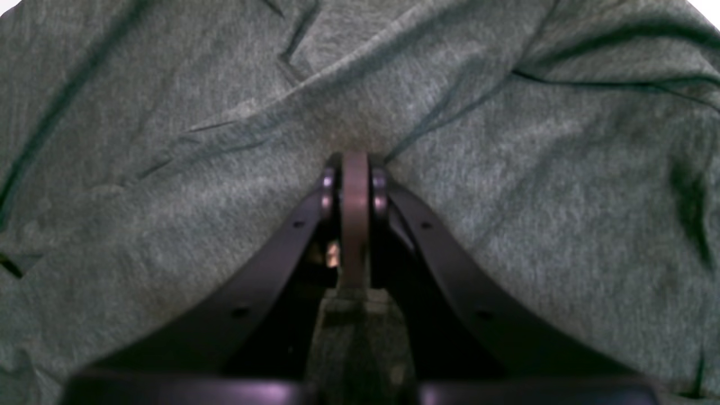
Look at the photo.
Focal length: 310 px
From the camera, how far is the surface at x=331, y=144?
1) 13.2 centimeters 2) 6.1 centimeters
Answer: 1)
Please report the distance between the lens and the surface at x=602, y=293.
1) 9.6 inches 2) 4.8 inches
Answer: 2)
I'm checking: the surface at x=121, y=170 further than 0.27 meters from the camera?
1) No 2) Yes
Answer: 1)
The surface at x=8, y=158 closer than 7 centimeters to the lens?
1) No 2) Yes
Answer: 1)
